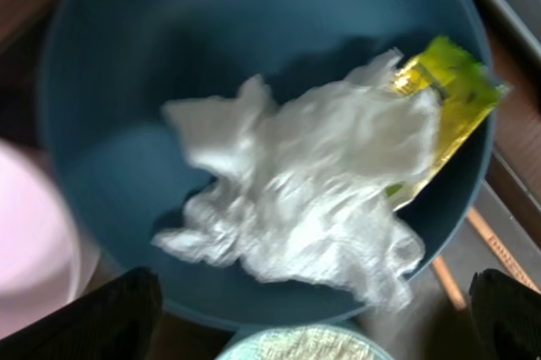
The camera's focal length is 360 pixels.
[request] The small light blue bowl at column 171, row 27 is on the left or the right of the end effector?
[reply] Hmm, left.
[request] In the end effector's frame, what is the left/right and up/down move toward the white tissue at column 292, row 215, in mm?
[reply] It's 10mm to the left and 23mm down.
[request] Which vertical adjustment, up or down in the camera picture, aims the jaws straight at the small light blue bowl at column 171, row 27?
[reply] Up in the wrist-cam view.
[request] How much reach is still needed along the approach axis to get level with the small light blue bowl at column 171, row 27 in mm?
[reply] Roughly 134mm.
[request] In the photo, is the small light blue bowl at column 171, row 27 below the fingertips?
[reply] No.
